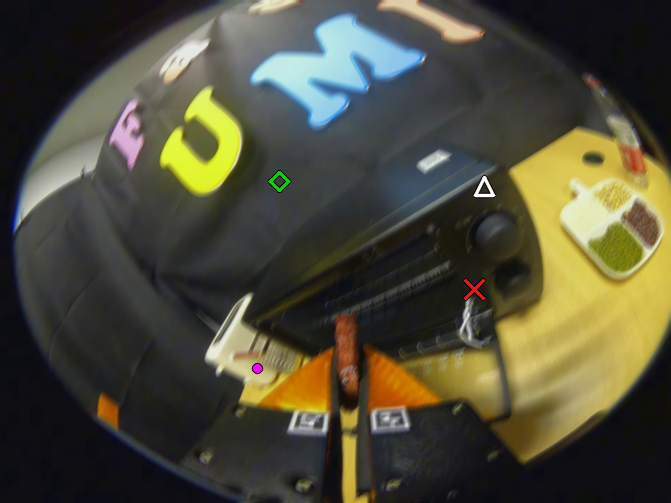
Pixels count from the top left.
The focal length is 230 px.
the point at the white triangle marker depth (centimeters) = 10.8
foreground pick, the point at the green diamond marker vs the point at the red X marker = point at the red X marker
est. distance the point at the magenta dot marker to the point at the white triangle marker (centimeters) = 51.2
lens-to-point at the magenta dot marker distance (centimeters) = 40.5
